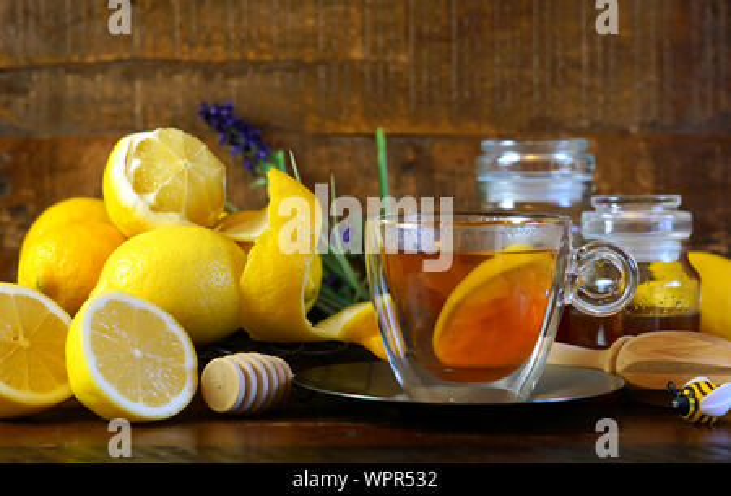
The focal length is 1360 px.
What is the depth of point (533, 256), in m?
0.567
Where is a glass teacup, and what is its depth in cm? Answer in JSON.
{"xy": [483, 298], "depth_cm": 56.2}
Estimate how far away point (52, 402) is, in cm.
57.7
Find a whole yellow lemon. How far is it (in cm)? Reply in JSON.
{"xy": [182, 277], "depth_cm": 63.5}
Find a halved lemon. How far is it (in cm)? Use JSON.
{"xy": [130, 360], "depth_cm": 56.6}
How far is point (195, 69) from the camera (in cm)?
92.2
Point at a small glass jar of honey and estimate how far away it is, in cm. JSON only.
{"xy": [655, 267], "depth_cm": 64.0}
